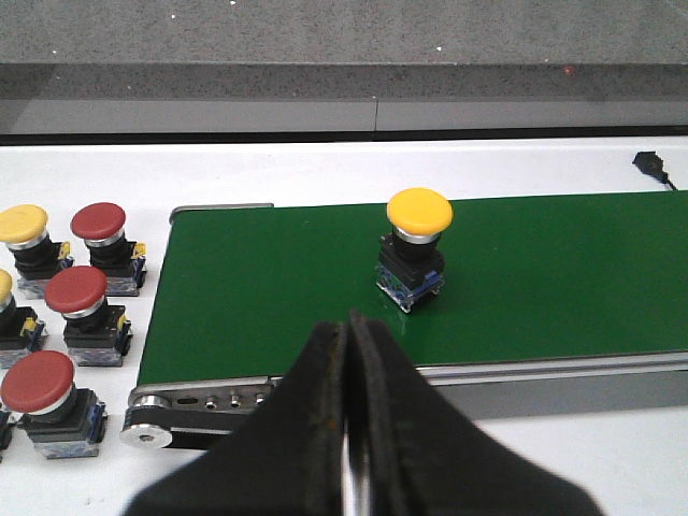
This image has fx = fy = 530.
Question: In the image, is the red button at (41, 376) up or down from the yellow button at (416, 210)? Answer in JSON.
Answer: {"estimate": "down"}

Question: Toward the red button at (41, 376): must the yellow button at (416, 210) shift left or right in the frame? Answer in JSON.
Answer: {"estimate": "left"}

Question: is a 1 inch opening between the fingers wide enough for the yellow button at (416, 210)? Answer in JSON.
Answer: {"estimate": false}

